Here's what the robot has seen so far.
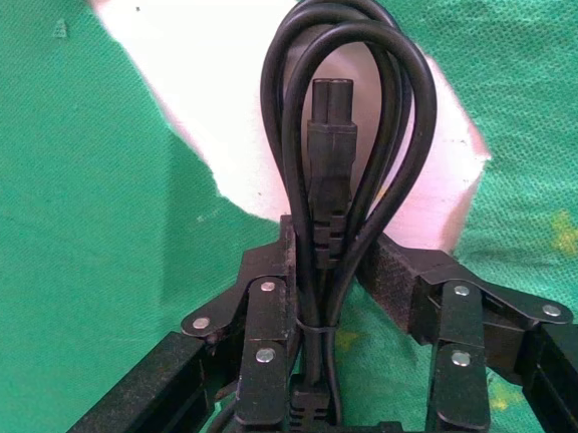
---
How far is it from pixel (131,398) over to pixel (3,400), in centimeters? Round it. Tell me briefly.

Around 26 cm, point to point.

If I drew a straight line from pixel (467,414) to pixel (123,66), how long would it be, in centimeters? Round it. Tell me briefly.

Approximately 17 cm.

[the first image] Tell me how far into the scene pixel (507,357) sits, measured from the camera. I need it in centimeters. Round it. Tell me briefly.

Pixel (507,357) sits about 11 cm away.

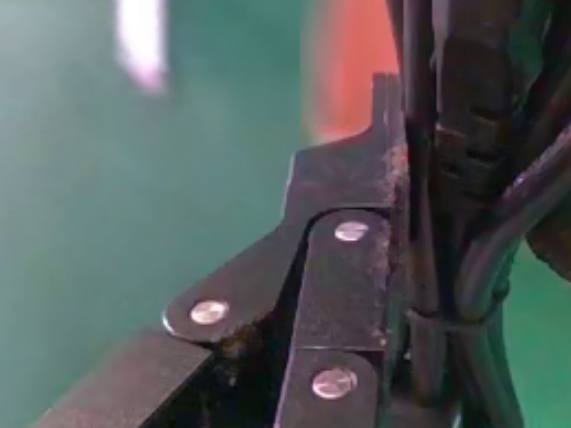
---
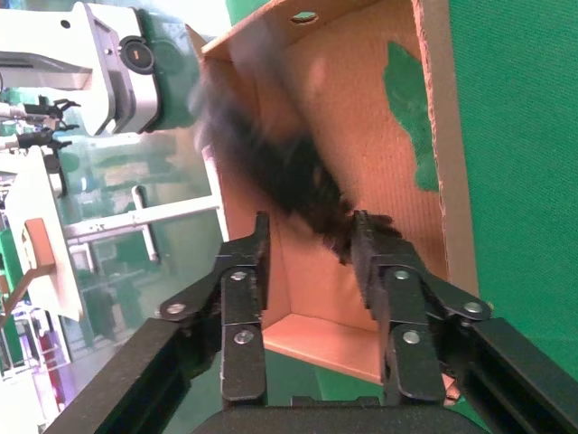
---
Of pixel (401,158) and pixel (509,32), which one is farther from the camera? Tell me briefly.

That would be pixel (401,158).

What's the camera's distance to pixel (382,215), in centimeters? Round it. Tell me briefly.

Estimated at 27 cm.

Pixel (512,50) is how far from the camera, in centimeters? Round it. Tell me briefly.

Around 20 cm.

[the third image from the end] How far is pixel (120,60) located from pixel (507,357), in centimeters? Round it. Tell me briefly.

~17 cm

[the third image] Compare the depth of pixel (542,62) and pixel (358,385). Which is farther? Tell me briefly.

Pixel (358,385) sits farther back.

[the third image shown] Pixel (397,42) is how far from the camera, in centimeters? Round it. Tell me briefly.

It's about 24 cm away.

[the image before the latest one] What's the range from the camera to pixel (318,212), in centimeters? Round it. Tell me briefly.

It's 13 cm away.

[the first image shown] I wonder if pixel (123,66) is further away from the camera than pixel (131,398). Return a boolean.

true

